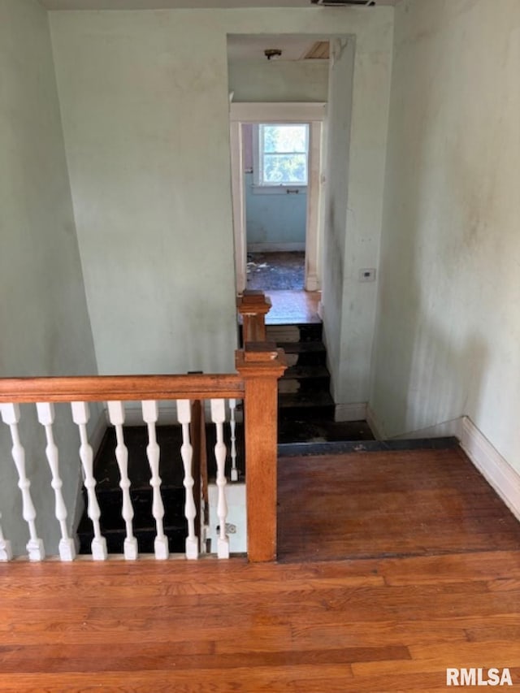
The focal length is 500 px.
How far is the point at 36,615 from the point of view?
172 cm

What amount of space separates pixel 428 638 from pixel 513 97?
6.90 ft

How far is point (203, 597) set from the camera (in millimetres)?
1787

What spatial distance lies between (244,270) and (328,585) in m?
4.94

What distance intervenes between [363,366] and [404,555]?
245 centimetres

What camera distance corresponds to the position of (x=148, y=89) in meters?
3.52

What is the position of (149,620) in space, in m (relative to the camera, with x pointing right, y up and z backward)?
(-0.38, -0.94, -1.70)

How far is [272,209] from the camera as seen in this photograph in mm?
8586

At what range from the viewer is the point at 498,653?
1589 mm

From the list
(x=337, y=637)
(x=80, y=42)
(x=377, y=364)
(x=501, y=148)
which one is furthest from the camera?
(x=377, y=364)

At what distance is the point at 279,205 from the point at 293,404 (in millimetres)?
4912

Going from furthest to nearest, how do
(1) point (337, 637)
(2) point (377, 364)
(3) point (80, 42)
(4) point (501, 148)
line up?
(2) point (377, 364) → (3) point (80, 42) → (4) point (501, 148) → (1) point (337, 637)

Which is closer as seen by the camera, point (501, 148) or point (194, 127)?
point (501, 148)

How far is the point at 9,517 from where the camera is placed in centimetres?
250

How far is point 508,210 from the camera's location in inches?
84.0

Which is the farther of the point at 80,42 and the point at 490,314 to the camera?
the point at 80,42

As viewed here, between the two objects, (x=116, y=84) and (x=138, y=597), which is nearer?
(x=138, y=597)

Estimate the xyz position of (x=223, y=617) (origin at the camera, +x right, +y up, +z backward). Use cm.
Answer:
(-13, -94, -171)

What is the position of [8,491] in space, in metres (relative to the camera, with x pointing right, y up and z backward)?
(-1.27, -0.73, -2.50)

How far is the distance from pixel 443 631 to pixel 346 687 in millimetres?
399

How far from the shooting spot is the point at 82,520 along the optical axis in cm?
358

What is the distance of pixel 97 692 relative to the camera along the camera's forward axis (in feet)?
4.88

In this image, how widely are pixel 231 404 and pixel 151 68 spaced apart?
258 cm
